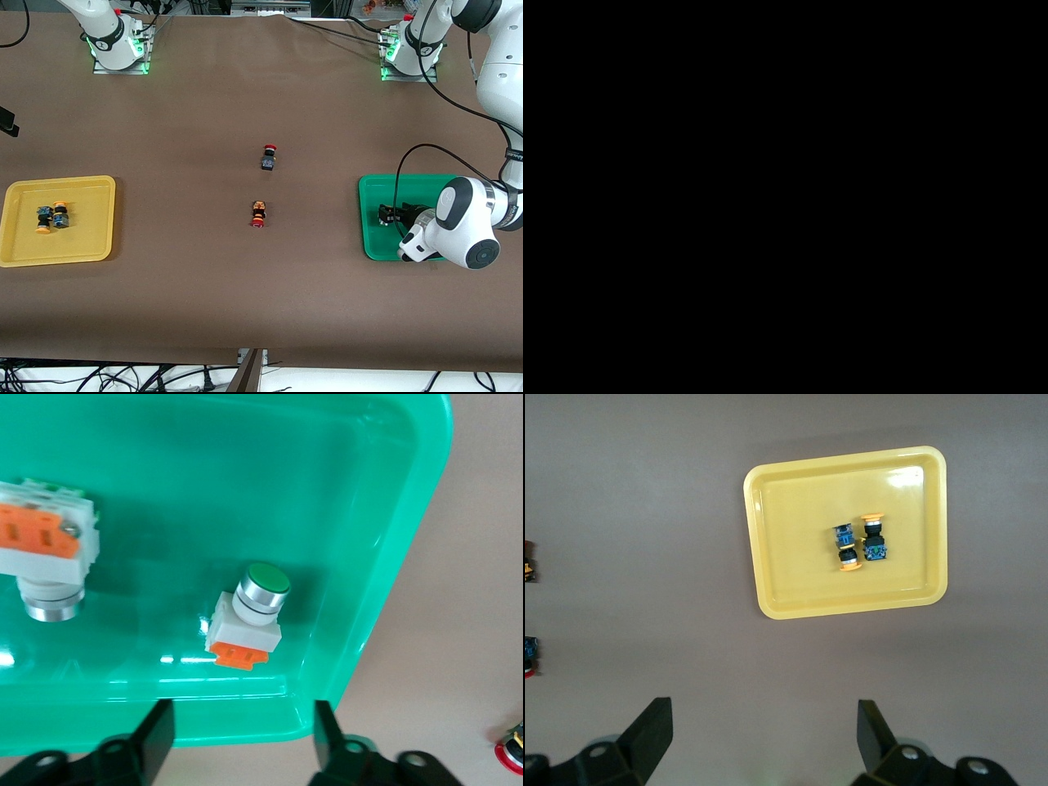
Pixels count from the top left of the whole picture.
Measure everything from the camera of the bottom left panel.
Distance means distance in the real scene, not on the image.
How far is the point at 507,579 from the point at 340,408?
17.6 cm

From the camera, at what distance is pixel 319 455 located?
15.3 cm

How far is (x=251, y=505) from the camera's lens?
6.52 inches

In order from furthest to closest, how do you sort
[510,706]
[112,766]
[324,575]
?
1. [510,706]
2. [324,575]
3. [112,766]

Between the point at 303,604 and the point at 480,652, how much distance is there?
17.4 cm

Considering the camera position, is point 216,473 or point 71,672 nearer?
point 216,473

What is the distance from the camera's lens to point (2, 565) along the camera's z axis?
0.447ft

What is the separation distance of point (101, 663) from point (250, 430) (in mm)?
187

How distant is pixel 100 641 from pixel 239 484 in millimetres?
142

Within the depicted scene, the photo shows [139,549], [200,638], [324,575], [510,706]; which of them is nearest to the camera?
[139,549]

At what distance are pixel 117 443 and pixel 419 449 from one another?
0.13 meters

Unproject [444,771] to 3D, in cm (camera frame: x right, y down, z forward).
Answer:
(5.6, 5.5, 9.7)

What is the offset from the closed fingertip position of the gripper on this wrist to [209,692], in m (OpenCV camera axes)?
(-0.034, 0.018, 0.094)

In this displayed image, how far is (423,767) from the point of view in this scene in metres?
0.10

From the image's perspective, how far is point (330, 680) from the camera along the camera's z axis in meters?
0.22

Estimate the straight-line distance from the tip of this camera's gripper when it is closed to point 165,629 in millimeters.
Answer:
83

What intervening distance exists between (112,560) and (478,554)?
0.23 meters

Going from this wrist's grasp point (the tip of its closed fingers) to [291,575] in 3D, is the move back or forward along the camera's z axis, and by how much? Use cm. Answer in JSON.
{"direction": "forward", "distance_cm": 3.3}

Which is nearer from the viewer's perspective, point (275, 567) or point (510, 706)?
point (275, 567)

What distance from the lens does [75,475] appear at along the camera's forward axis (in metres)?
0.15

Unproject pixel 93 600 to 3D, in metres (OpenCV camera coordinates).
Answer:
(-0.104, 0.004, 0.191)

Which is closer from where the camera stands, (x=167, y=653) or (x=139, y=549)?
(x=139, y=549)

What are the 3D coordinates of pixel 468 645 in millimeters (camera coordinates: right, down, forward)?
(170, 43, 261)

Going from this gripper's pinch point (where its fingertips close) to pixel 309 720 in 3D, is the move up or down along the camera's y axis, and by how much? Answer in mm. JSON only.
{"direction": "down", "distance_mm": 40}

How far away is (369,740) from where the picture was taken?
33.4 centimetres

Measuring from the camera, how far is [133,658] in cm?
22.7

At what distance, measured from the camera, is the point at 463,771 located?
1.455ft
